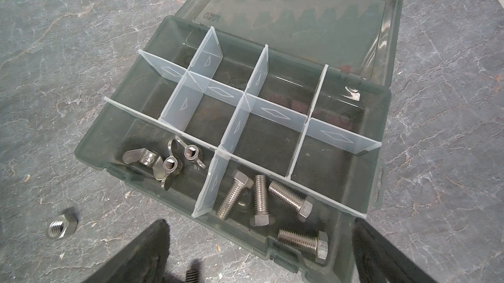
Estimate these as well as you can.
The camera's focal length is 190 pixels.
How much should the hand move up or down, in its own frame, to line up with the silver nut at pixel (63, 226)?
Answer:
Go 11.3 centimeters down.
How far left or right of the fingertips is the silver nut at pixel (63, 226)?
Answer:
About 23.0 centimeters to the left.
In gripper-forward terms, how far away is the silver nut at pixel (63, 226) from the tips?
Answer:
Estimated 8.9 centimeters.
